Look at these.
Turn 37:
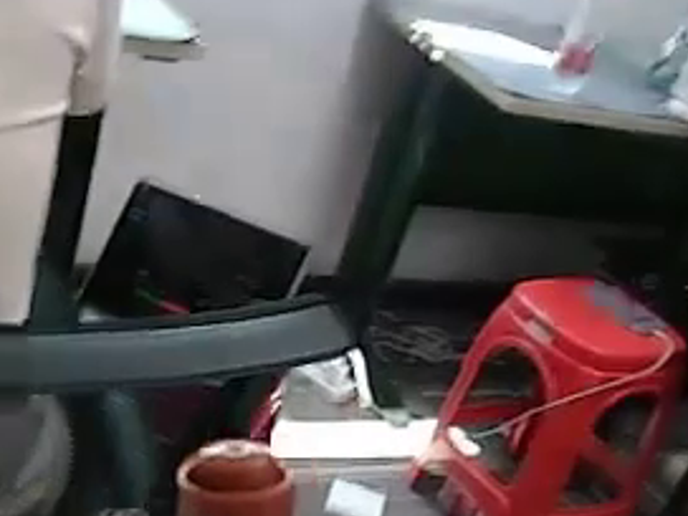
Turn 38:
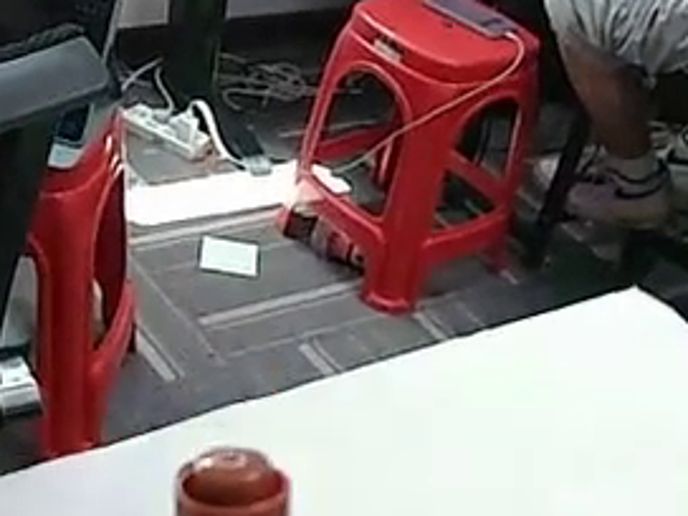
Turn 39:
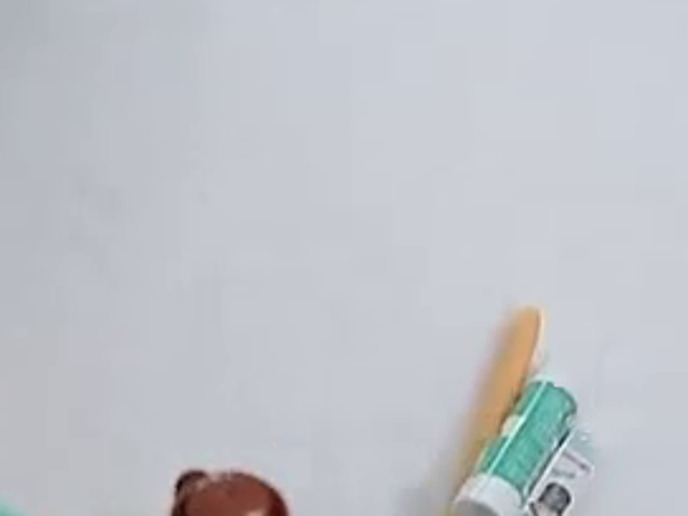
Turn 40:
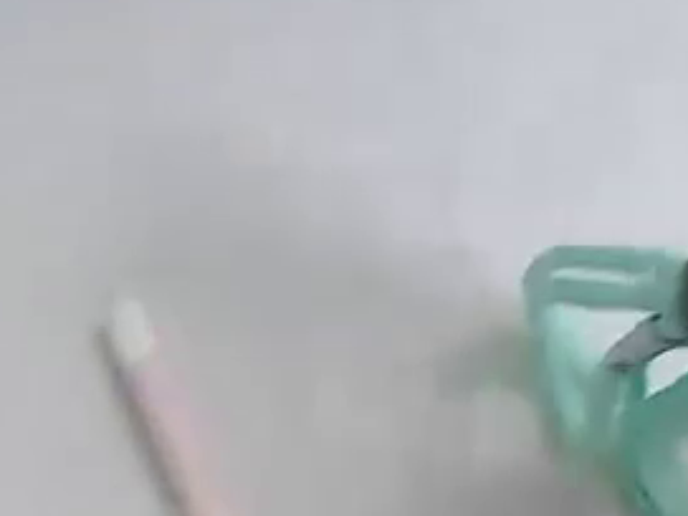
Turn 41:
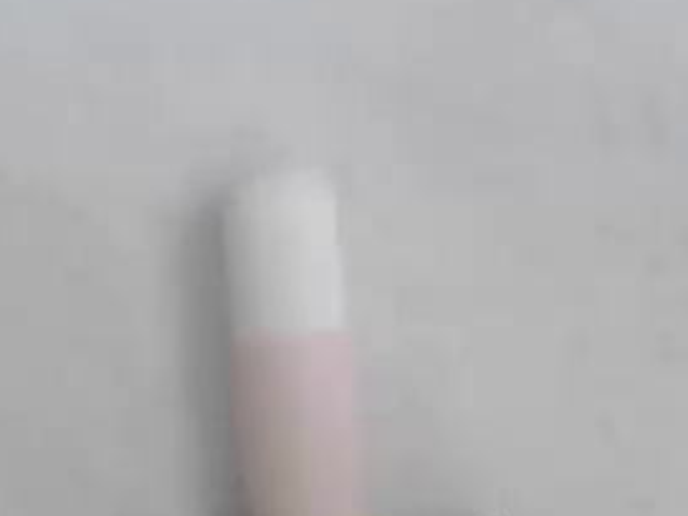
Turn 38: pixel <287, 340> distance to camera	6ft.
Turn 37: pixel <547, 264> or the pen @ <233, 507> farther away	Pixel <547, 264>.
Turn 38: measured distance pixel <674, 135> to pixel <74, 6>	4ft.
